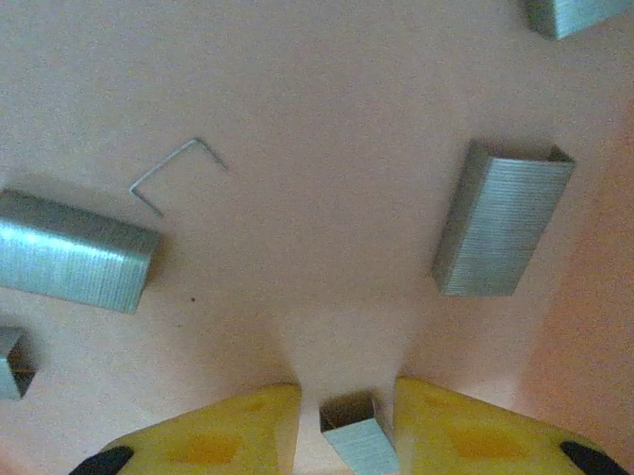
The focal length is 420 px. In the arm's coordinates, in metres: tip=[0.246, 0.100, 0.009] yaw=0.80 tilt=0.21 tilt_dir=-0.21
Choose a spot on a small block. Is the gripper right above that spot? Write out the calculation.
Small block: at (360, 442)
Going straight down, the gripper lands at: (342, 401)
Gap right in the image ~ 0.003 m
Gap up in the image ~ -0.007 m
Image right, in the arm's axes = (cos(yaw), sin(yaw)) = (cos(0.80), sin(0.80)) = (0.697, 0.717)
Image up, in the arm's axes = (-sin(yaw), cos(yaw)) = (-0.717, 0.697)
Move = gap right * image right + gap up * image up = 0.003 * (0.697, 0.717) + (-0.007) * (-0.717, 0.697) = (0.007, -0.003) m
New position = tip + move = (0.246, 0.100) + (0.007, -0.003) = (0.253, 0.097) m
Distance to move = sqrt(0.007**2 + (-0.003)**2) = 0.008 m
Lined up (within 0.02 m)? 0.008 < 0.02, so yes
